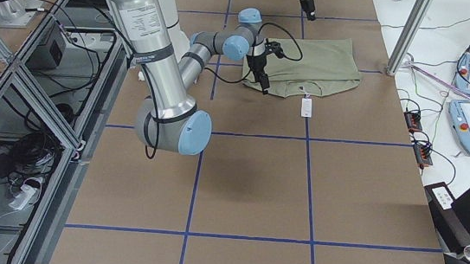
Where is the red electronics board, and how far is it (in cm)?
(412, 119), 137.5 cm
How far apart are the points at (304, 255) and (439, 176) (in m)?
0.680
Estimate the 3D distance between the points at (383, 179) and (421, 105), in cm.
54.3
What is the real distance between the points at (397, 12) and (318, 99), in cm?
99.7
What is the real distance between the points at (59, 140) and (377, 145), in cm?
186.9
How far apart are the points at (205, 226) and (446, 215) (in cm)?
81.8
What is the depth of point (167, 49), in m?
0.707
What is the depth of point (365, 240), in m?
1.011
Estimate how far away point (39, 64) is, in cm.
244.5
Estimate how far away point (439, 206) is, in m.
1.110
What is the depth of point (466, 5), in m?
1.957
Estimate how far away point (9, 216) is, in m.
1.798
